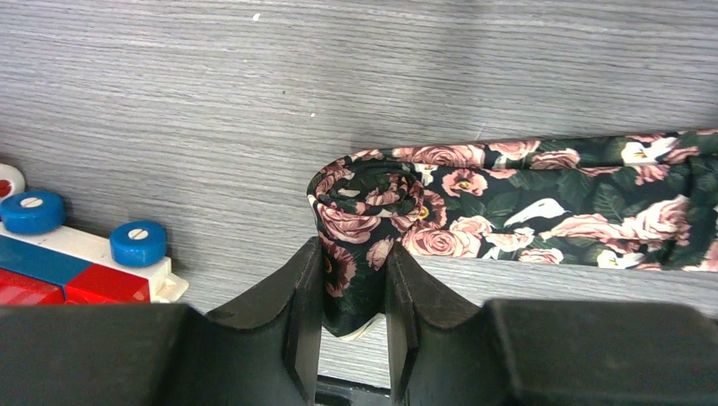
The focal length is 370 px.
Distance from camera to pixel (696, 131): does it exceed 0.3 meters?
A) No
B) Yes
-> A)
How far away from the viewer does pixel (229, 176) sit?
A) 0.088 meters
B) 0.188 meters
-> B)
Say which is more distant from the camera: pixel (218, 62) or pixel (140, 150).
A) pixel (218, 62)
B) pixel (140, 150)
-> B)
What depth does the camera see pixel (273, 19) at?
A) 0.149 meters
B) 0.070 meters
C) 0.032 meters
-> A)
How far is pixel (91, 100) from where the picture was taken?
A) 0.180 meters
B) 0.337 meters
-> A)
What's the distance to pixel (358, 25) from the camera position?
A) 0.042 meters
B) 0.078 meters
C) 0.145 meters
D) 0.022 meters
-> C)
